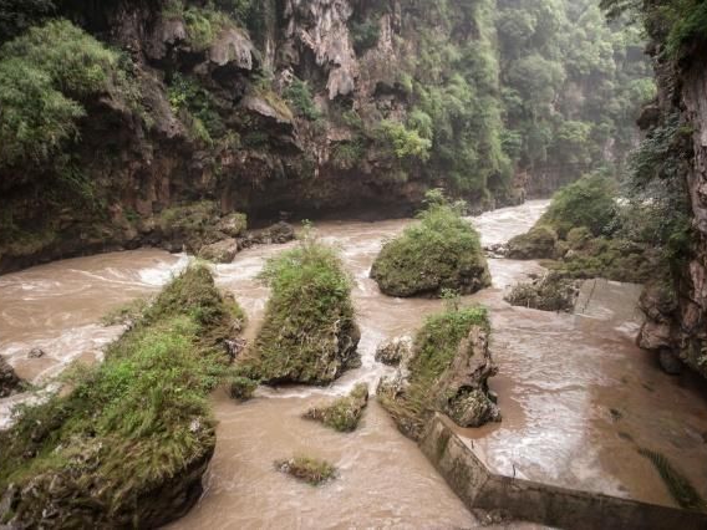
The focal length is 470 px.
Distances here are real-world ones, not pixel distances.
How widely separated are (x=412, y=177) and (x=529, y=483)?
23.5 meters

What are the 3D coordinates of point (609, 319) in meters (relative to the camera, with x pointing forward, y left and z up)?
(12.37, -6.83, -1.45)

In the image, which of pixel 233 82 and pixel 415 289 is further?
pixel 233 82

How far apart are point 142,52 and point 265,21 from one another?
22.2 feet

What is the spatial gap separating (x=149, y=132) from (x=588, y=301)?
1594cm

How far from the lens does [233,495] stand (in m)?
6.14

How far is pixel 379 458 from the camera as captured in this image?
6.92 meters

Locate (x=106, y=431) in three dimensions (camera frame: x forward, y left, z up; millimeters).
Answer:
(5662, 2964, -1997)

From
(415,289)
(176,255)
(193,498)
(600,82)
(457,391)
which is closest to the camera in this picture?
(193,498)

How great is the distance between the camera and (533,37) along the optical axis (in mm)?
39974

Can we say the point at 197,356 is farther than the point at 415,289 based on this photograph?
No

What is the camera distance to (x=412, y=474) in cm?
659

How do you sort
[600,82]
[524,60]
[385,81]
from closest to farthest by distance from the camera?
[385,81], [524,60], [600,82]

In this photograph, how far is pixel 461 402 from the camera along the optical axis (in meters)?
7.10

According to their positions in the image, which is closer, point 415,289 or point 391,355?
point 391,355

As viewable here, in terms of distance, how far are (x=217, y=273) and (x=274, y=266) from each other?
15.3 feet

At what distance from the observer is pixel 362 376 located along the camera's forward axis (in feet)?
30.6

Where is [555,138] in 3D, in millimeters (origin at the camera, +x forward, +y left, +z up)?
(40686, -17743, 11064)

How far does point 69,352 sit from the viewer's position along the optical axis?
928cm

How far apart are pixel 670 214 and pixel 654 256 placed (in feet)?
18.0

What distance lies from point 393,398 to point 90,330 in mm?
6863

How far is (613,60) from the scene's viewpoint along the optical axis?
44.7 meters

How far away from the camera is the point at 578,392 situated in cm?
819
